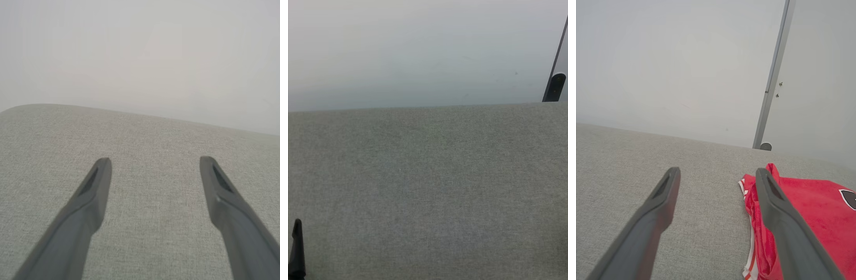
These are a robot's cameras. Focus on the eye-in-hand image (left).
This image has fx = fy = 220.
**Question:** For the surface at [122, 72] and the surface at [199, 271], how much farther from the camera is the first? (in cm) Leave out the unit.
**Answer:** 41.0

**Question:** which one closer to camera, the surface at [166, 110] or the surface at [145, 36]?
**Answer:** surface at [145, 36]

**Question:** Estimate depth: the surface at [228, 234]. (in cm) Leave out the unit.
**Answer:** 7.1

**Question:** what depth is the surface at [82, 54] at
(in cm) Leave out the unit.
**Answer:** 59.2

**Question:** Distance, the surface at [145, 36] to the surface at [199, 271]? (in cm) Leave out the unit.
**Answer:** 52.2

